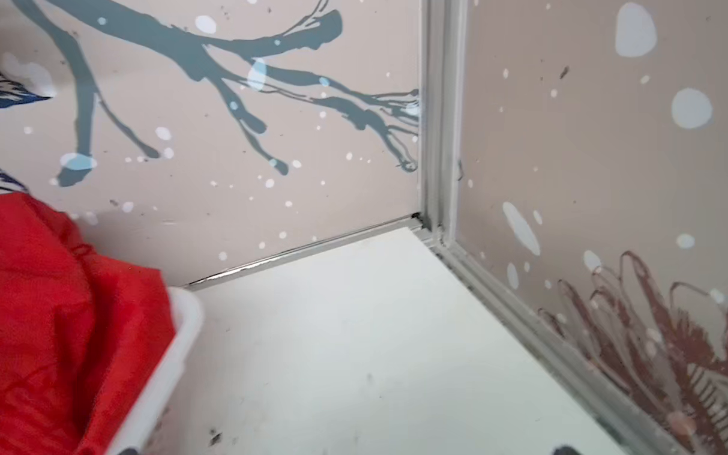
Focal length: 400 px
**Question:** Say whether the spot at (x=384, y=165) is located less than 100 centimetres from the camera that shot this.
A. Yes
B. No
**Answer:** A

**Question:** Is the spot at (x=342, y=385) located more distant from the camera compared to the spot at (x=511, y=104)?
A. No
B. Yes
**Answer:** A

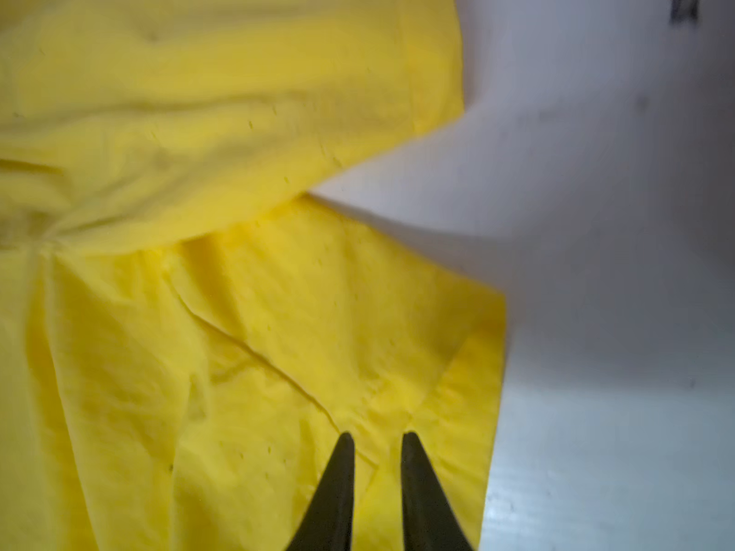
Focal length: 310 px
**Question:** Say whether the spot at (x=703, y=26) is located less than 5 centimetres from the camera that shot this.
A. No
B. Yes
**Answer:** A

**Question:** Is the spot at (x=439, y=34) located more distant from the camera compared to the spot at (x=225, y=323)?
A. Yes
B. No
**Answer:** B

